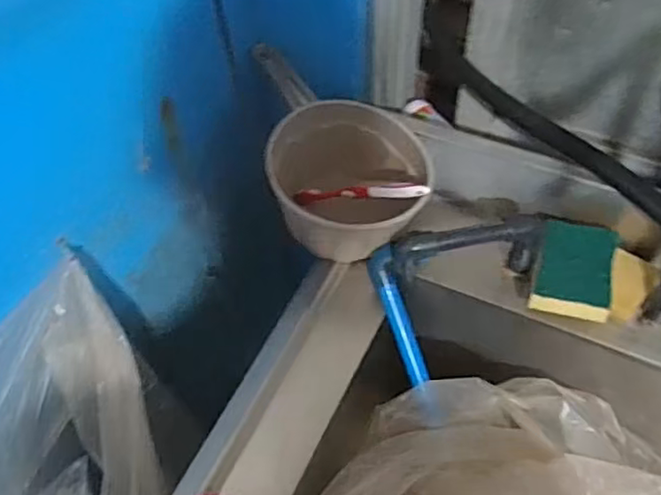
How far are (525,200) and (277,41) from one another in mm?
328

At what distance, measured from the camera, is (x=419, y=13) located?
2.519 ft

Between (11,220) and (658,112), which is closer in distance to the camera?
(11,220)

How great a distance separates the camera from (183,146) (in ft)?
2.305

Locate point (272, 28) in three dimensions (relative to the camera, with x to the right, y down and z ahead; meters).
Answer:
(-0.063, -0.236, 0.685)

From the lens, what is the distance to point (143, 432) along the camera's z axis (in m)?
0.652

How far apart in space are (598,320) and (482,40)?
1.149 feet

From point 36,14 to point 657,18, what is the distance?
0.583 m

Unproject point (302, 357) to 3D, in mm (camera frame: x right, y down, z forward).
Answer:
(-34, 132, 757)

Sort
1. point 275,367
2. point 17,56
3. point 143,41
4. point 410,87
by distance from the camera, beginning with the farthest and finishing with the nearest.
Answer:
point 410,87
point 275,367
point 143,41
point 17,56

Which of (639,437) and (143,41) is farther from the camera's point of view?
(639,437)

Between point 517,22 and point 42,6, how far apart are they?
0.498 m

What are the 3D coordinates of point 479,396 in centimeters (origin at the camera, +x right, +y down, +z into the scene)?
(15.7, 15.7, 67.0)

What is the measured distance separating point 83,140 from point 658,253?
0.602 meters

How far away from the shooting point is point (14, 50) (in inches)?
19.69

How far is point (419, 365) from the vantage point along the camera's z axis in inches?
26.85

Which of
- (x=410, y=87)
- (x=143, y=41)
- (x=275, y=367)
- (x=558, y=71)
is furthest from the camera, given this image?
(x=410, y=87)

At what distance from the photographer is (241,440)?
24.53 inches

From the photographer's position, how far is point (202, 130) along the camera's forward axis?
719 millimetres

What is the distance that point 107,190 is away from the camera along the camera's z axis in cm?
63.1

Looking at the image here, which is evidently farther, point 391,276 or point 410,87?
point 410,87

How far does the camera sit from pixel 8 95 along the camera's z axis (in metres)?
0.511

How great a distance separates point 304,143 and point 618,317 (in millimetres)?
383
